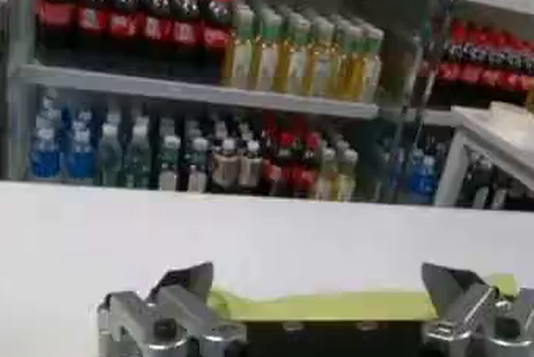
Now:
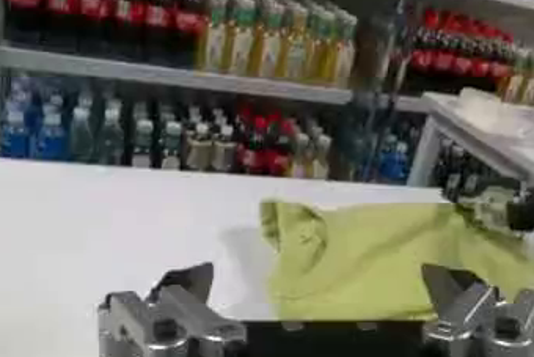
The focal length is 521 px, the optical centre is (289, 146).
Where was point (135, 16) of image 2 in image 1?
[163, 33]
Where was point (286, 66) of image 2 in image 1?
[312, 81]
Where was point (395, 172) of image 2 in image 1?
[422, 186]
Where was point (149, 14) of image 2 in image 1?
[177, 32]
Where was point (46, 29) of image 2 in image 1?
[76, 47]
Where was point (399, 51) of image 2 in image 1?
[427, 64]
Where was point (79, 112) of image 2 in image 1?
[107, 128]
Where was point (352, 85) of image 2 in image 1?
[378, 100]
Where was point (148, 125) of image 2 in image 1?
[175, 141]
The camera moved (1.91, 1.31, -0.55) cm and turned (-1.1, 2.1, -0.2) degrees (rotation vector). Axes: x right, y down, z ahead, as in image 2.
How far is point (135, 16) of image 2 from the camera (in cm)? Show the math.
Same point in image 1: (163, 33)
Lens distortion: small
Corrected for the turn = (163, 33) rotated by (1.1, -2.1, 0.2) degrees = (142, 21)
Parallax in x = 142 - 135 = 7 px, too small to triangulate
Depth by eye ~ 119.1 cm
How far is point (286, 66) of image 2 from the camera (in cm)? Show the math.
Same point in image 1: (312, 81)
Lens distortion: small
Corrected for the turn = (312, 81) rotated by (1.1, -2.1, 0.2) degrees = (293, 71)
Parallax in x = 293 - 286 = 7 px, too small to triangulate
Depth by eye ~ 135.6 cm
